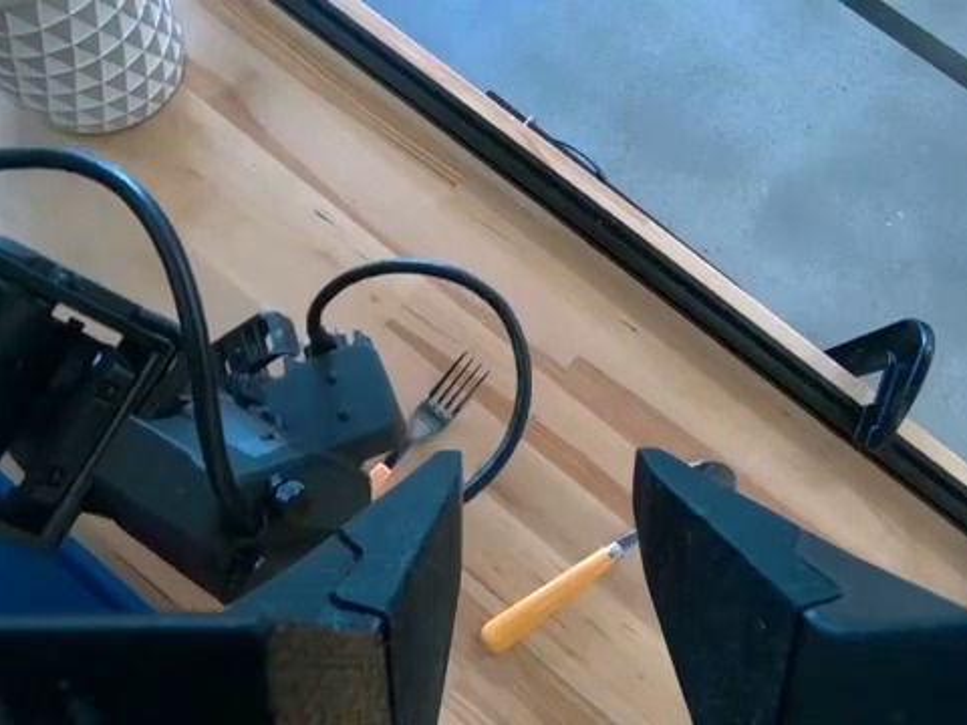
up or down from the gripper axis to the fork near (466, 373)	down
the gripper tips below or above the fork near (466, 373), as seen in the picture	below
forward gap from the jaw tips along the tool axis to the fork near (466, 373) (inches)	12.8
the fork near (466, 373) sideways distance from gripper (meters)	0.030 left
